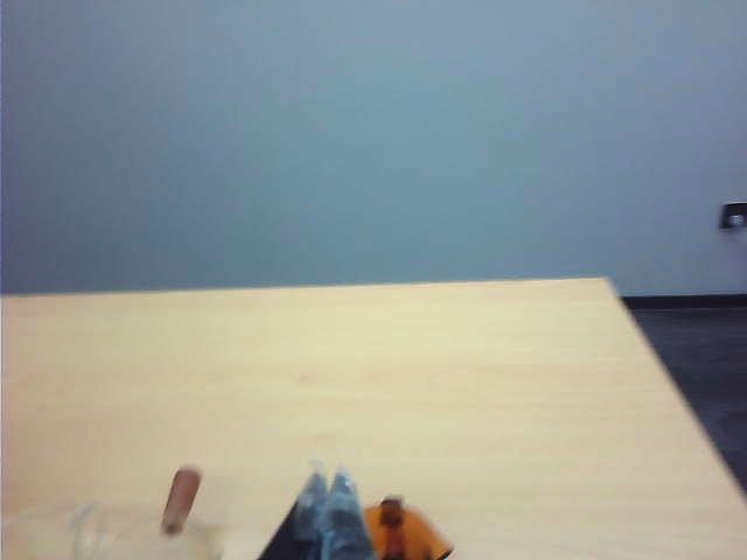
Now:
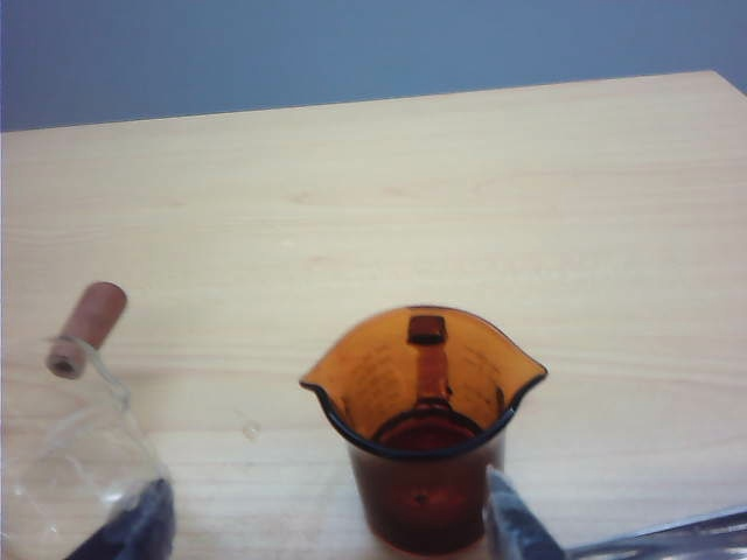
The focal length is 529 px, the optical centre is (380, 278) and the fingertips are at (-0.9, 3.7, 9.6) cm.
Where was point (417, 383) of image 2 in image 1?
[387, 554]
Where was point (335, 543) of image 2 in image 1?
out of view
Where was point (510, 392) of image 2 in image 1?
[435, 559]
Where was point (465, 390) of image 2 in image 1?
[412, 559]
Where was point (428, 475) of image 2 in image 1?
out of view
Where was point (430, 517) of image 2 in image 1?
out of view
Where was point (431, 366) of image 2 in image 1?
[393, 543]
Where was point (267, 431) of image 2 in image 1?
out of view
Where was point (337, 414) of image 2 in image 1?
out of view
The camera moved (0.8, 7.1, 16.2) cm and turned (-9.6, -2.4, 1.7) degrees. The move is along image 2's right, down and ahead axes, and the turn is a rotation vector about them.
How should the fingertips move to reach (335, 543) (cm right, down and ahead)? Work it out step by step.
Match in image 1: out of view, so can't triangulate
Depth by eye ≈ 17.9 cm
Right of the camera = (x - centre x) × depth / focal length = (335 - 380) × 17.9 / 529 = -1.5 cm
Down from the camera = (y - centre y) × depth / focal length = (543 - 278) × 17.9 / 529 = 9.0 cm
From the fingertips = (right, down, depth) - fingertips = (-1.5, 9.0, 17.9) - (-0.9, 3.7, 9.6) = (-0.6, 5.3, 8.3) cm
Between the fingers? no
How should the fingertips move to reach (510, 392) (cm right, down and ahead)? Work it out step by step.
Match in image 1: (435, 559)
Lens distortion: small
Without the rotation = (435, 559) rotated by (9.6, 2.4, -1.7) degrees = (459, 453)
Disparity in y = 453 - 392 = 61 px
Pixels from centre = 453 - 278 = 175 px
Depth = (focal length × move down - pixels from centre × move ahead) / disparity = (529 × 7.1 - 175 × 16.2) / 61 = (3755.9 - 2835) / 61 = 920.9 / 61 = 15.1 cm
Right of the camera = (x - centre x) × depth / focal length = (510 - 380) × 15.1 / 529 = 3.7 cm
Down from the camera = (y - centre y) × depth / focal length = (392 - 278) × 15.1 / 529 = 3.3 cm
From the fingertips = (right, down, depth) - fingertips = (3.7, 3.3, 15.1) - (-0.9, 3.7, 9.6) = (4.6, -0.4, 5.5) cm
Between the fingers? no
